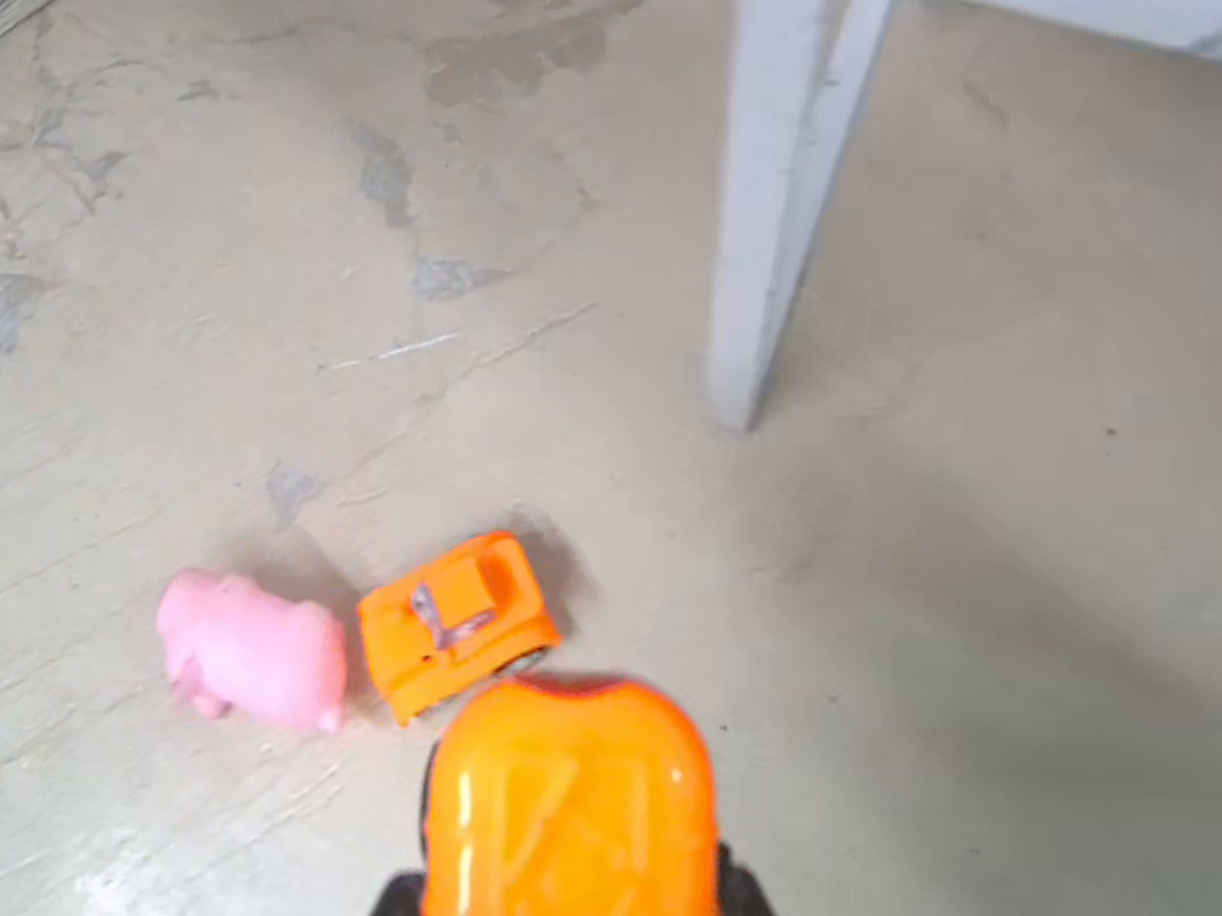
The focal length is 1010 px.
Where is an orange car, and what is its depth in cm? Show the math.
Pixel: (450, 622)
Edge pixels: (369, 666), (538, 582)
Size in pixels = sqrt((538 - 369)**2 + (666 - 582)**2) = 189 px
Actual size ~ 4.2 cm
Depth = focal length * actual size / size in pixels = 1010 * 4.2 / 189 = 22.4 cm
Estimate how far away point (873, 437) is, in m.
0.257
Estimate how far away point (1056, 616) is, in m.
0.236
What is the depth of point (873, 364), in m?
0.264
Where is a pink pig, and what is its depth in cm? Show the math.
Pixel: (251, 648)
Edge pixels: (162, 639), (346, 660)
Size in pixels = sqrt((346 - 162)**2 + (660 - 639)**2) = 185 px
Actual size ~ 4.2 cm
Depth = focal length * actual size / size in pixels = 1010 * 4.2 / 185 = 22.9 cm
